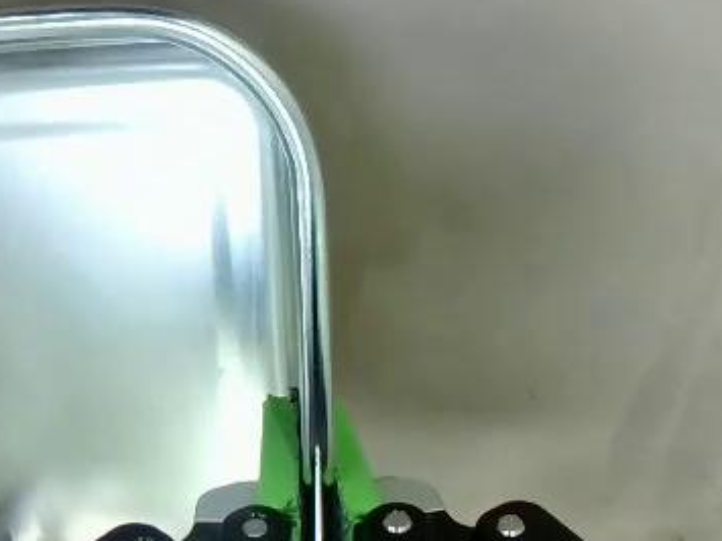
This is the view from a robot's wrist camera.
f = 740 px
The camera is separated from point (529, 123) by 16.3 centimeters.
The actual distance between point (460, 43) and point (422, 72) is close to 1.1 centimeters.
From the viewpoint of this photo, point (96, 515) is 19.9 centimeters away.
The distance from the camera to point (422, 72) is 15.9 centimeters.
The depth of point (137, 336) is 17.9 centimeters.
